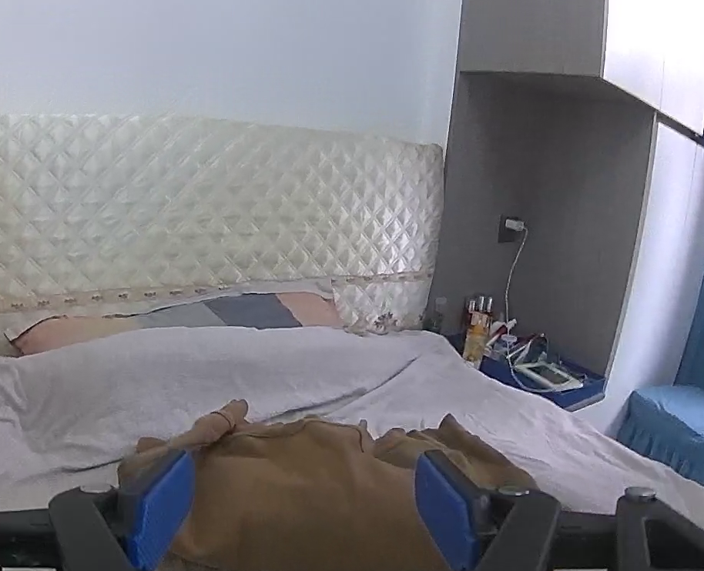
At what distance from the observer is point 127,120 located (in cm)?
109.3

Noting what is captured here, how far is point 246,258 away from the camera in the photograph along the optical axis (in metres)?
1.311

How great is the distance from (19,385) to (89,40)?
713mm

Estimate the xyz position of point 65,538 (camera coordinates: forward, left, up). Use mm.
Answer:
(73, 43, -38)

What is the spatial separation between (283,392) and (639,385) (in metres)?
1.389

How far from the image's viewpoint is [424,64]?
152.6cm

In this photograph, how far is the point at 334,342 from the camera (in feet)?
3.789

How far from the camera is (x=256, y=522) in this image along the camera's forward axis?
60.5 cm

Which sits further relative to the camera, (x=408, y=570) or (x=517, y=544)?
(x=408, y=570)

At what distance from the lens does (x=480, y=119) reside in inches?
63.27

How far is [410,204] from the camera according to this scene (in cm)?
155.6

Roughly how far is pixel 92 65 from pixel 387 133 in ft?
2.556

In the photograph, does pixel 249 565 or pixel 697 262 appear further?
pixel 697 262

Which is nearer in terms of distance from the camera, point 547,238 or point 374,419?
point 374,419

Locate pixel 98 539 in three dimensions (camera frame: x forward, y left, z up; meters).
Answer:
(0.075, 0.038, -0.038)

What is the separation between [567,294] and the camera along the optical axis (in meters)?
1.694

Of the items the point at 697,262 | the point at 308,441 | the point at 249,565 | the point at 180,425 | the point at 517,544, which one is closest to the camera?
the point at 517,544

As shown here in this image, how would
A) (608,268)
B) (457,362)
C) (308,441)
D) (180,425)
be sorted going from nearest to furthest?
(308,441)
(180,425)
(457,362)
(608,268)

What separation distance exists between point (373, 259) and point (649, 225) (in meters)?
0.837

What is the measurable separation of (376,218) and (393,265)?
0.144m

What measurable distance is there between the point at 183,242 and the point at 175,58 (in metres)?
0.414

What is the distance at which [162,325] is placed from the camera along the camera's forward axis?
1.115m

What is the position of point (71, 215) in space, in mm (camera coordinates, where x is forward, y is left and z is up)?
(1063, 566, 150)
